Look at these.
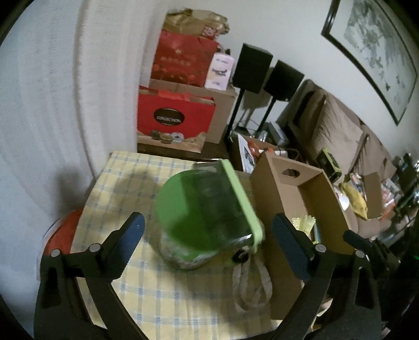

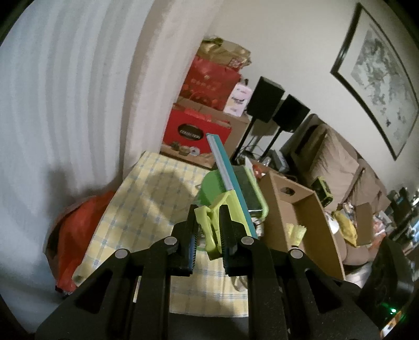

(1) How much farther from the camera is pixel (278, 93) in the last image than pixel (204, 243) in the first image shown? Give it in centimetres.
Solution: 58.9cm
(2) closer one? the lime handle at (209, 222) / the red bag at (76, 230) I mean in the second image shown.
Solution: The lime handle
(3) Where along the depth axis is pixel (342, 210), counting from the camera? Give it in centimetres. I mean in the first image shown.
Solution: Roughly 31.2cm
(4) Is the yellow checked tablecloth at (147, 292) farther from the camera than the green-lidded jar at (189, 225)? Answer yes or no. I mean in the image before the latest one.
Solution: Yes
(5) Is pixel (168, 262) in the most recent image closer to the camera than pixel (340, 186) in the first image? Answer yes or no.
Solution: Yes
